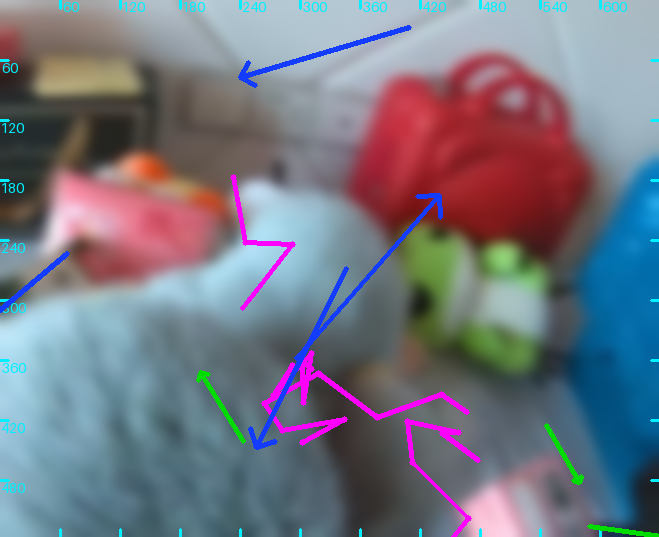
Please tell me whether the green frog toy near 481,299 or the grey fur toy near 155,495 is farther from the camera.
green frog toy
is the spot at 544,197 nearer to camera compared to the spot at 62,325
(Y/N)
N
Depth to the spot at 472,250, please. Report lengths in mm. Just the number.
561
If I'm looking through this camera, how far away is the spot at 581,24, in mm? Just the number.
634
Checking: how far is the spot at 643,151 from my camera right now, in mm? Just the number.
824
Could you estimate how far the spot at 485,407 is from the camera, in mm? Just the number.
521
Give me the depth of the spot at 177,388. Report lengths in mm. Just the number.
58
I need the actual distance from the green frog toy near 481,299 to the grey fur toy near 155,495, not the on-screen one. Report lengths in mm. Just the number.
536
